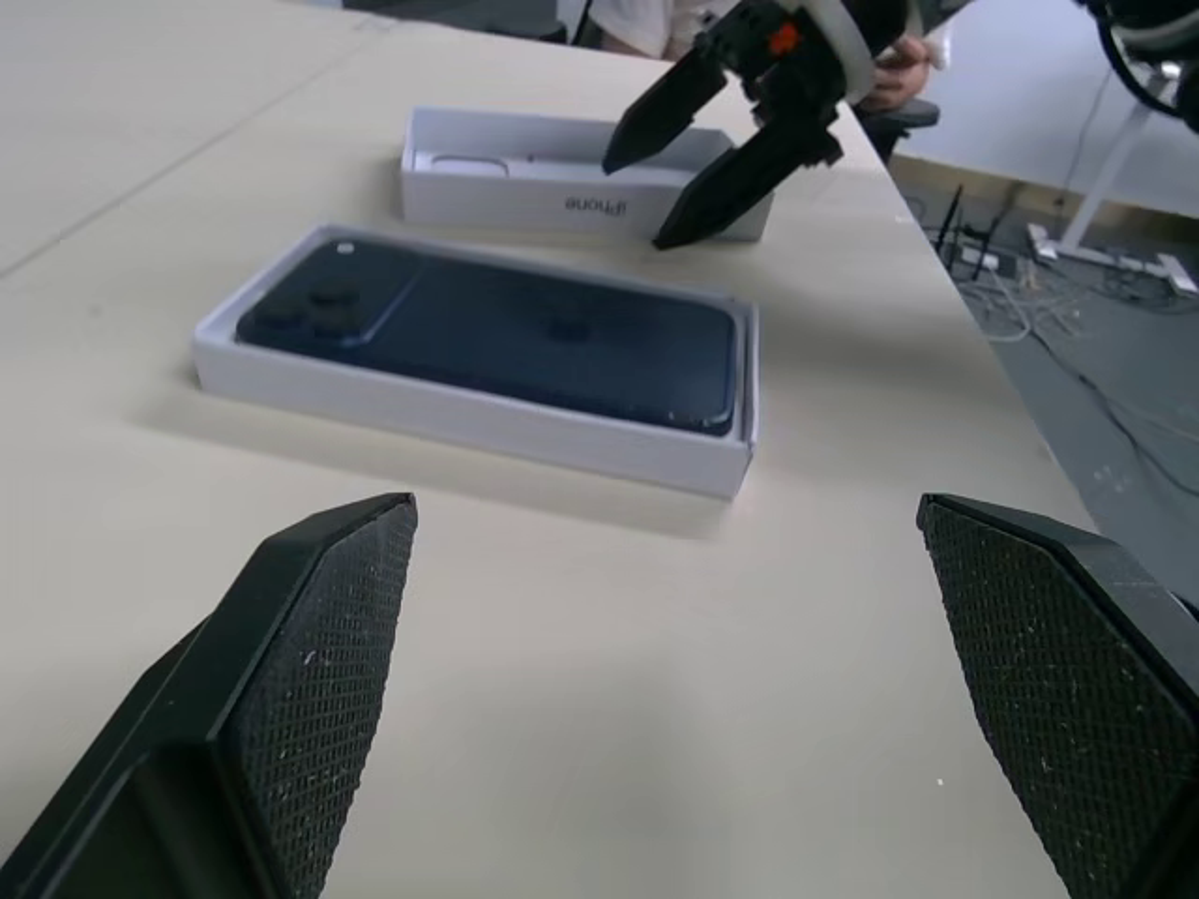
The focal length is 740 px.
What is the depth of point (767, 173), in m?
0.305
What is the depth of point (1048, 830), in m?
0.073
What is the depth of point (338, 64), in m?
0.537
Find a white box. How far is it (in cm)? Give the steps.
Location: (471, 401)
Endpoints: (230, 298), (757, 405)
Size in the image = sqrt((757 - 230)^2 + (405 - 298)^2) = 538 px
True size ≈ 16.9 cm
Distance = focal length * true size / size in the image = 740 * 16.9 / 538 = 23.2 cm
